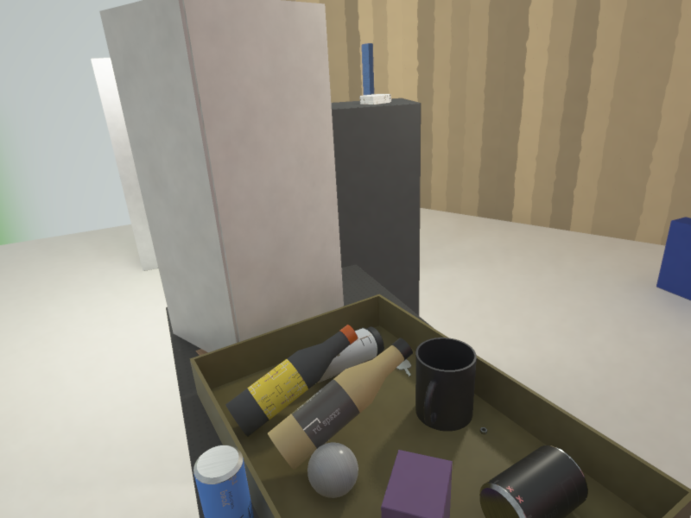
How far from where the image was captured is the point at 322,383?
0.832 meters

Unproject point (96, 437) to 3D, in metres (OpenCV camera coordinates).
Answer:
(-1.048, 0.750, 1.951)

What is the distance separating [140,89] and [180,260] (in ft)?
1.018

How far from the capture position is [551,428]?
65.7 centimetres

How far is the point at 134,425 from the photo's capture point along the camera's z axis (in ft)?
6.584

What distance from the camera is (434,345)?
29.57 inches

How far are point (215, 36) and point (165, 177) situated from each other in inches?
10.28

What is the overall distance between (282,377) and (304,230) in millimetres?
327

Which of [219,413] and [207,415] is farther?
[207,415]

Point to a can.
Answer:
(535, 487)

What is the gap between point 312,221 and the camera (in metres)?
0.950

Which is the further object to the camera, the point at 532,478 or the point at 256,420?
the point at 256,420

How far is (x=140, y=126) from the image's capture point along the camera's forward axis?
823 mm

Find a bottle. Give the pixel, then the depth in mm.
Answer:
(287,382), 716 mm

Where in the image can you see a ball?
(332,470)

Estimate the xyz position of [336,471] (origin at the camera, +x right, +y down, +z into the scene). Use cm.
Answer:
(-1.1, 26.7, 58.1)

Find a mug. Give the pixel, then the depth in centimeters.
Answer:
(445, 383), 67.6 centimeters

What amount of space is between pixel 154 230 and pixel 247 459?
52.4 centimetres

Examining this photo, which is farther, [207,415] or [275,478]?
[207,415]

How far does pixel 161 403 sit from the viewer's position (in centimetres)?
212.9

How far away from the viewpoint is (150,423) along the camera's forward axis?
201.1 centimetres
